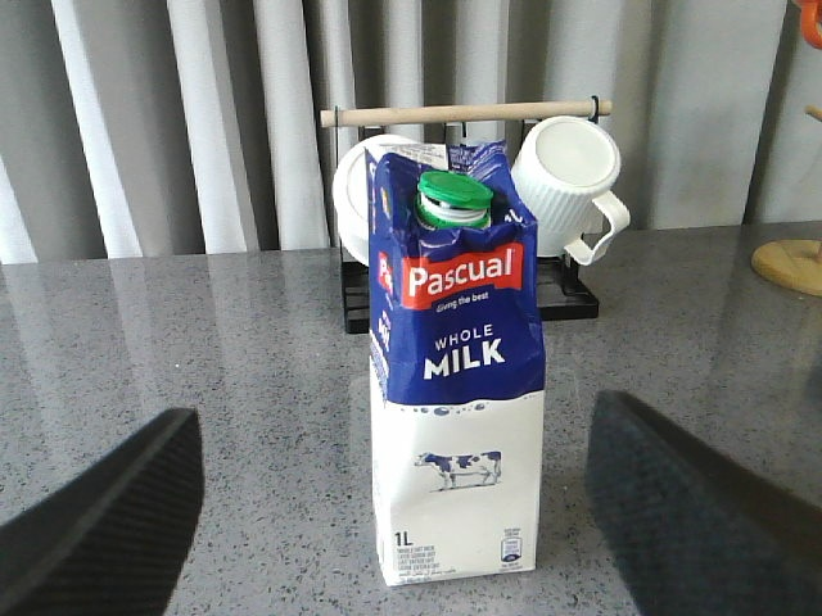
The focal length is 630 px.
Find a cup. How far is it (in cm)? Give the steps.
Pixel: (567, 166)
Edge pixels: (550, 118), (596, 259)
Size in pixels = sqrt((596 - 550)^2 + (259 - 118)^2) = 148 px
Real size: about 12.0 cm
Distance = focal length * real size / size in pixels = 630 * 12.0 / 148 = 51.1 cm
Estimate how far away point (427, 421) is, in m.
0.260
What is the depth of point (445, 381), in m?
0.253
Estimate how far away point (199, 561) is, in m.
0.324
